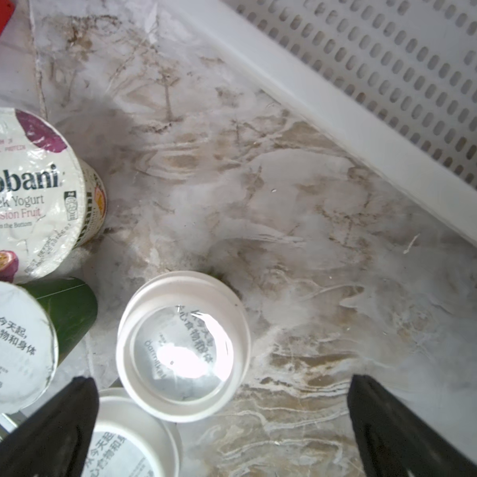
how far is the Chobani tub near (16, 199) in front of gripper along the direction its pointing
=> Something like 8.7 centimetres.
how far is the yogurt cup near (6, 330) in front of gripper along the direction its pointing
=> Something like 5.0 centimetres.
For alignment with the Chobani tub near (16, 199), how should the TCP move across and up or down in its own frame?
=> The gripper should go 12.4 centimetres left and 3.6 centimetres up.
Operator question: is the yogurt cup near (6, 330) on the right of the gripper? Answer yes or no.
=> No
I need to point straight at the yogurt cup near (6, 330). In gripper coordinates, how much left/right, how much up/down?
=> The sideways and vertical offset from the gripper's axis to the yogurt cup near (6, 330) is 12.5 centimetres left and 2.4 centimetres down.
